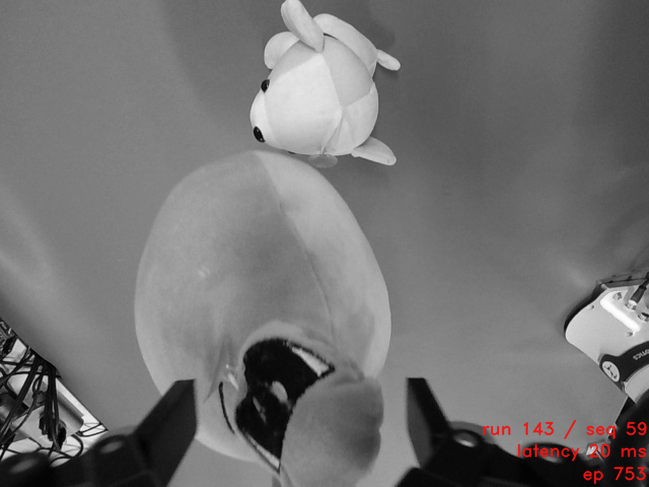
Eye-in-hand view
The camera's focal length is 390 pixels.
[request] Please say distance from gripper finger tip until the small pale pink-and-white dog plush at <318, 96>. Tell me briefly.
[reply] Around 23.6 cm, I'd say.
